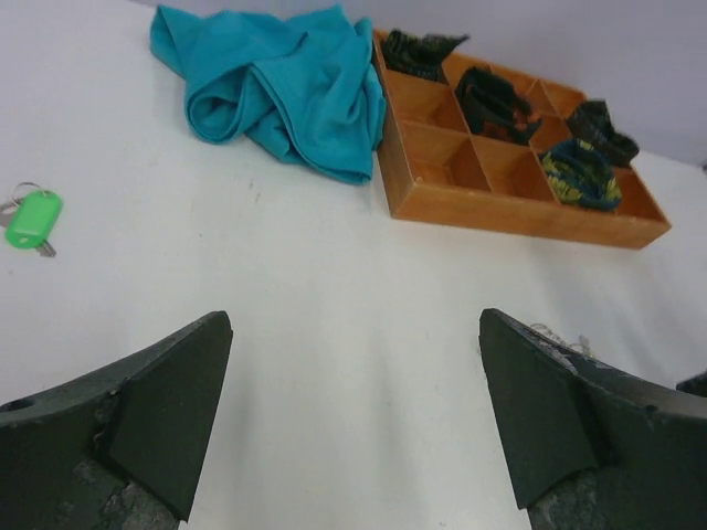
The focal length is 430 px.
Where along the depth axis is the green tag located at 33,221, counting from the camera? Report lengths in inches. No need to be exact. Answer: 11
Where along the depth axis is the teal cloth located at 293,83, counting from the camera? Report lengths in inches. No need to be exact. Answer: 15
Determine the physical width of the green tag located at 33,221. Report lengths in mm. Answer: 25
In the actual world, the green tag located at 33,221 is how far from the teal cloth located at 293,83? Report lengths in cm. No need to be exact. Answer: 22
